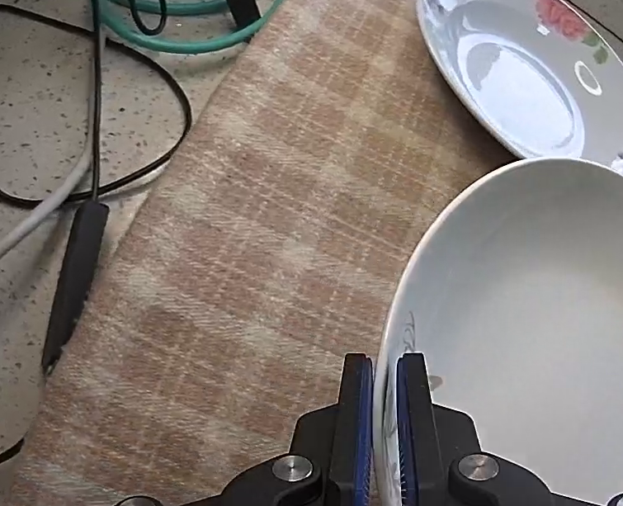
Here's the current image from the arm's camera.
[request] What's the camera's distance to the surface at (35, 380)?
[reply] 7.3 in
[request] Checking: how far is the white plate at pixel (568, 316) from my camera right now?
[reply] 6.7 in
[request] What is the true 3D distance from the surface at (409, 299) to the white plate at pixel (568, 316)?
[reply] 3.1 in
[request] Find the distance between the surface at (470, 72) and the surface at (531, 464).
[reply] 8.5 in
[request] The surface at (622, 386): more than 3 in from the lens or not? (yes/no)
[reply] yes
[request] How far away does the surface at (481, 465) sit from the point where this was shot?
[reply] 3.0 in
